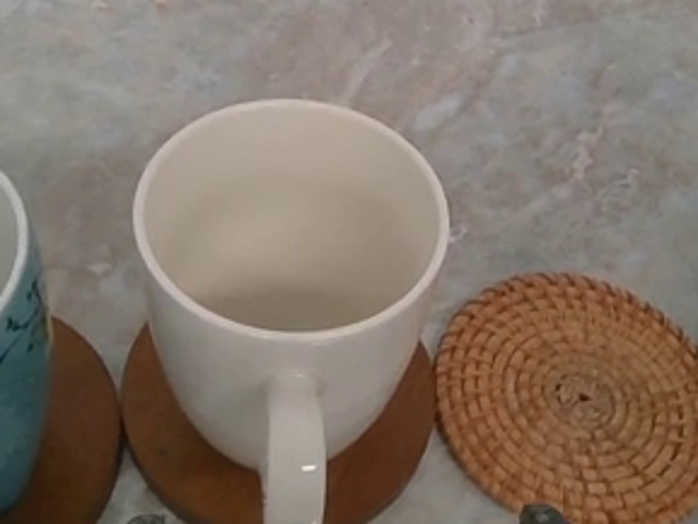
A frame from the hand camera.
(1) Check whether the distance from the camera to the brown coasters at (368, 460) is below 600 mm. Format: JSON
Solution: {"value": true}
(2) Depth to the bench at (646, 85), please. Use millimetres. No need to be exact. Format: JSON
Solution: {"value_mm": 467}
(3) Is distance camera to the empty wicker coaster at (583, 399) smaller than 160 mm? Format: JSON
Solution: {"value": false}
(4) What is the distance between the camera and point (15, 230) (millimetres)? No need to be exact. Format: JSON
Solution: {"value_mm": 235}
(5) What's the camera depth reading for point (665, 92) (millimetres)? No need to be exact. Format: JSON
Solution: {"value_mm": 465}
